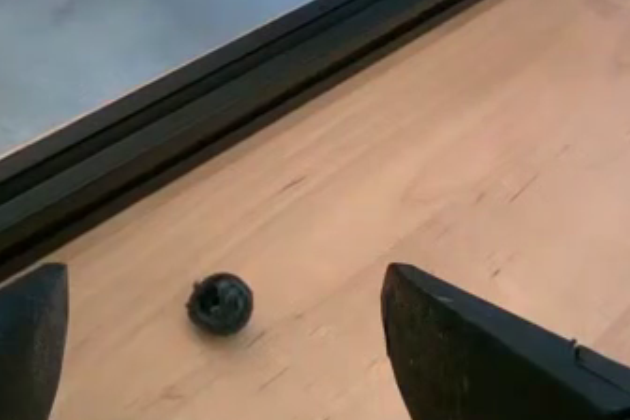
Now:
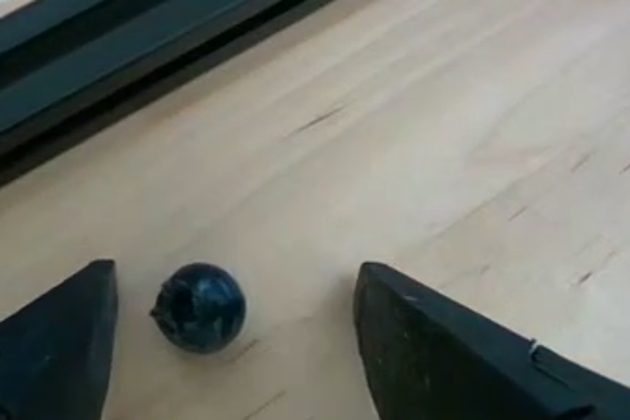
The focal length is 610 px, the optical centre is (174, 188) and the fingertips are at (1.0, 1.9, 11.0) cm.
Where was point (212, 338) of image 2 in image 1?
[232, 321]
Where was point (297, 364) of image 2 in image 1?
[297, 346]
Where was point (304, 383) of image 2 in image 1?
[304, 359]
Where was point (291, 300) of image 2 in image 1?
[288, 304]
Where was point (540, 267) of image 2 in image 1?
[464, 267]
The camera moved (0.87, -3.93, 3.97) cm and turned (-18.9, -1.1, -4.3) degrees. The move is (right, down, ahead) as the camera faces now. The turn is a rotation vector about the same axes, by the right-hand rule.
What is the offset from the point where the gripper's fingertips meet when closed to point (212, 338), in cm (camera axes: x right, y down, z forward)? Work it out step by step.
Same point in image 1: (232, 321)
Lens distortion: small
Corrected for the turn = (232, 321) rotated by (18.9, 1.1, 4.3) degrees = (240, 122)
Shift in y = 122 - 338 = -216 px
Pixels from centre = 122 - 188 = -66 px
Depth = (focal length * move down - pixels from centre * move ahead) / shift = (610 * (-3.93) - (-66) * 3.97) / (-216) = (-2397.3 - (-262.02)) / (-216) = -2135.28 / (-216) = 9.9 cm
Right of the camera = (x - centre x) * depth / focal length = (212 - 174) * 9.9 / 610 = 0.6 cm
Down from the camera = (y - centre y) * depth / focal length = (338 - 188) * 9.9 / 610 = 2.4 cm
Offset = (right, down, depth) - fingertips = (0.6, 2.4, 9.9) - (1.0, 1.9, 11.0) = (-0.4, 0.5, -1.1) cm
Between the fingers? yes
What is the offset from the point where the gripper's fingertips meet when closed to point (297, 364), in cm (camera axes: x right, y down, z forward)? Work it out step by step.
Same point in image 1: (297, 346)
Lens distortion: small
Corrected for the turn = (297, 346) rotated by (18.9, 1.1, 4.3) degrees = (301, 151)
Shift in y = 151 - 364 = -213 px
Pixels from centre = 151 - 188 = -37 px
Depth = (focal length * move down - pixels from centre * move ahead) / shift = (610 * (-3.93) - (-37) * 3.97) / (-213) = (-2397.3 - (-146.89)) / (-213) = -2250.41 / (-213) = 10.6 cm
Right of the camera = (x - centre x) * depth / focal length = (297 - 174) * 10.6 / 610 = 2.1 cm
Down from the camera = (y - centre y) * depth / focal length = (364 - 188) * 10.6 / 610 = 3.1 cm
Offset = (right, down, depth) - fingertips = (2.1, 3.1, 10.6) - (1.0, 1.9, 11.0) = (1.1, 1.2, -0.4) cm
Between the fingers? yes
